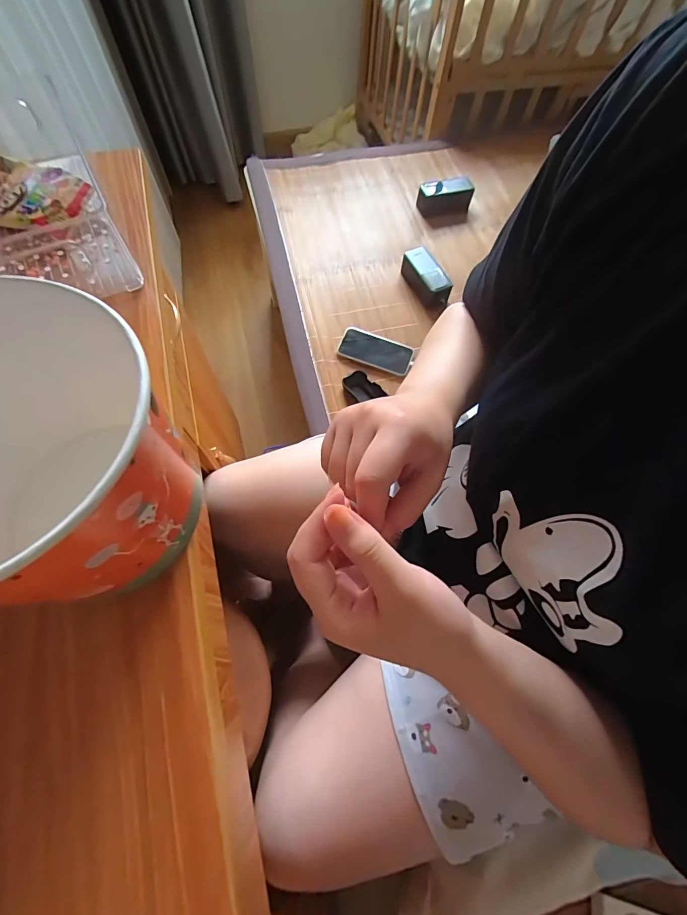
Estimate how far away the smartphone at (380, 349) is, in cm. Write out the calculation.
Edge pixels: (340, 341), (411, 365)
Physical size across the line of sight ≈ 15.6 cm
Size in the image = √((411 − 340)² + (365 − 341)²) = 75 px
Focal length ≈ 380 px
Depth = focal length × physical size / size in the image = 380 × 15.6 / 75 = 79.0 cm
